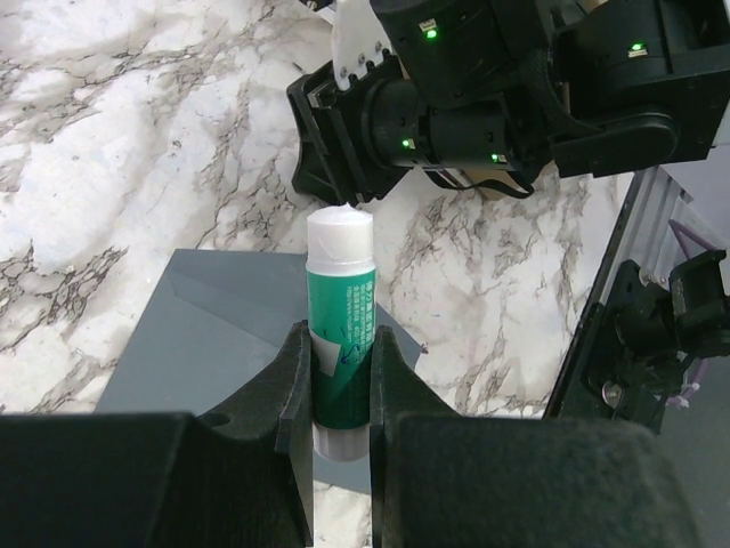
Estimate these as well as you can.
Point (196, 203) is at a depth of 14.3 in.
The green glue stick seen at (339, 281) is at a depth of 4.6 in.
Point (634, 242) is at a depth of 23.4 in.
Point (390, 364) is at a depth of 4.2 in.
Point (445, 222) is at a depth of 18.5 in.
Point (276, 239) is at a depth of 15.1 in.
